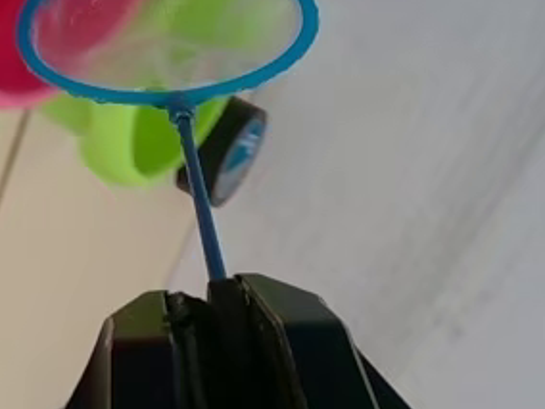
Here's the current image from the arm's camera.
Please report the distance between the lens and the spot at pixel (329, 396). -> About 6.6 cm
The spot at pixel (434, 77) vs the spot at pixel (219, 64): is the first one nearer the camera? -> No
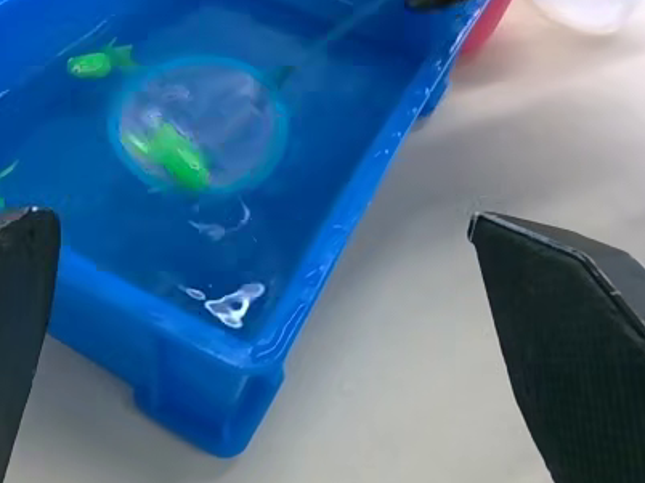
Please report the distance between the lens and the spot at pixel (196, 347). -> About 17.6 cm
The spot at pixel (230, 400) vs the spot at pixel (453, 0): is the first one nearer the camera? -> Yes
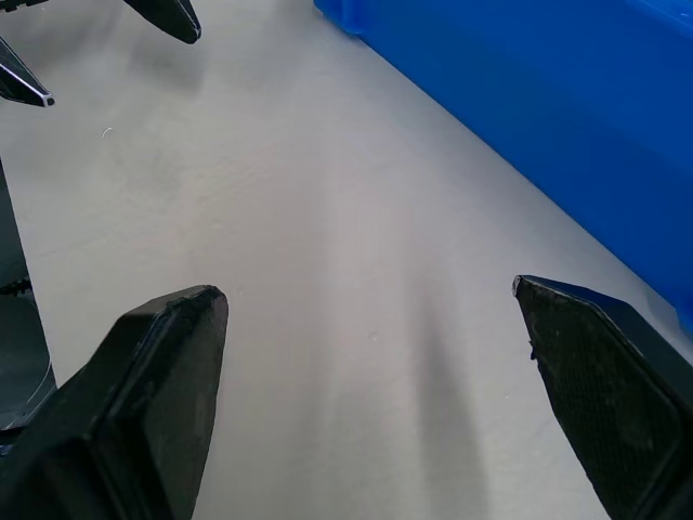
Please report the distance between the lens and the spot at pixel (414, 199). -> About 19.8 cm
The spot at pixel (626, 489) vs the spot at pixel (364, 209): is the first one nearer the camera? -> Yes
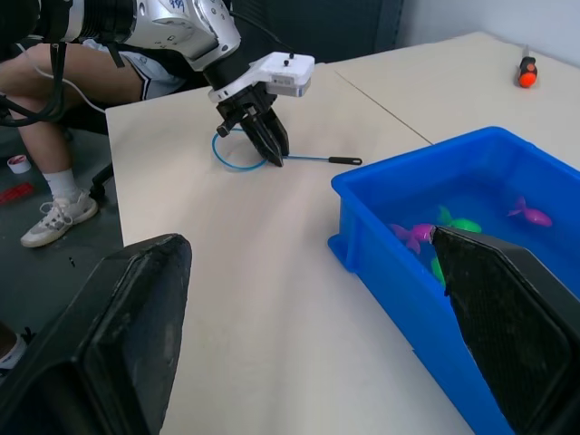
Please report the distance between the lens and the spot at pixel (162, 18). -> About 32.0 cm
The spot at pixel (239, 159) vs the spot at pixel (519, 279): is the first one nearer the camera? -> No
